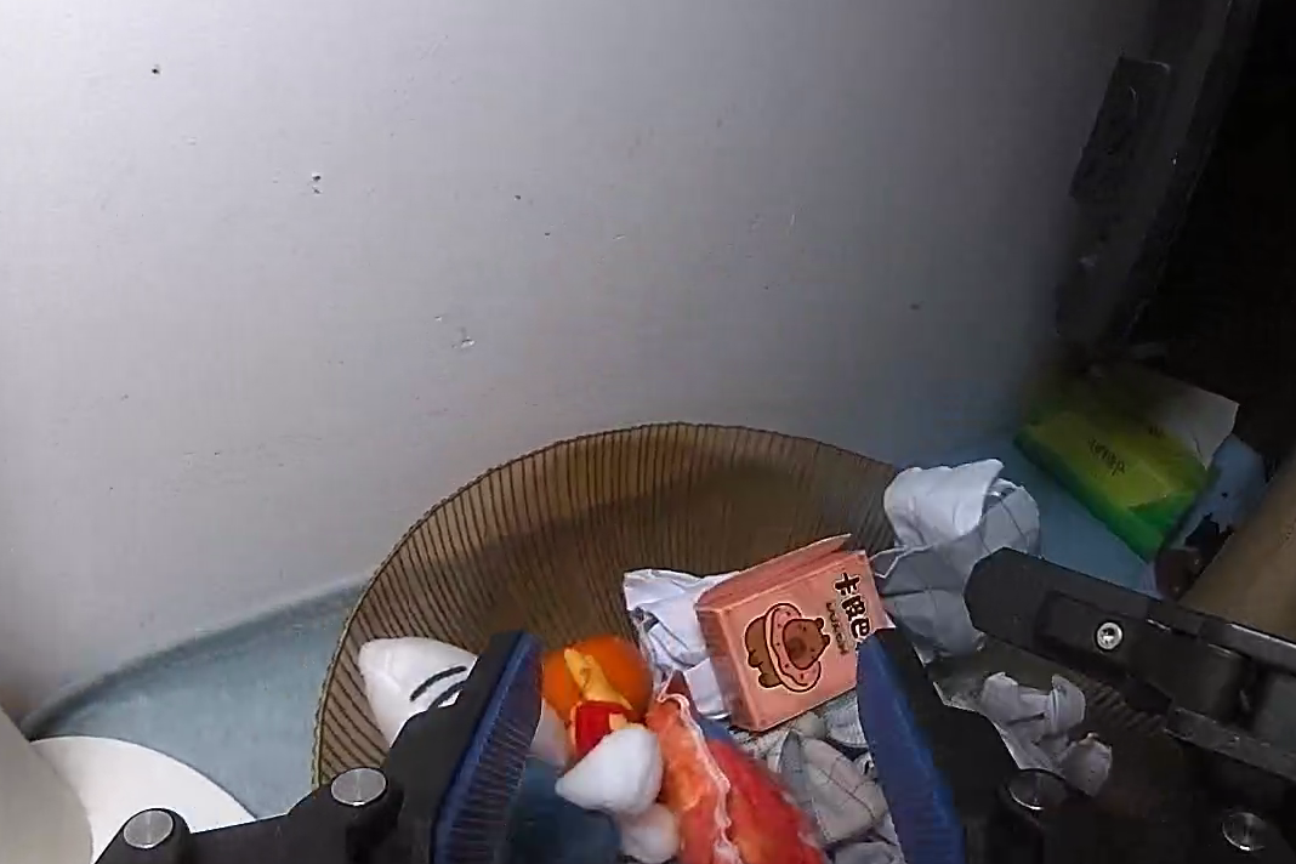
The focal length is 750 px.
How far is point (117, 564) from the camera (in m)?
0.18
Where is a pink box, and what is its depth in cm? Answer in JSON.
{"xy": [784, 630], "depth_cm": 21.9}
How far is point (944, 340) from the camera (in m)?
0.38
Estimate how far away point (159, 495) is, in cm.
17.7
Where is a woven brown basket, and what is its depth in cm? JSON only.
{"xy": [534, 543], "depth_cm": 26.5}
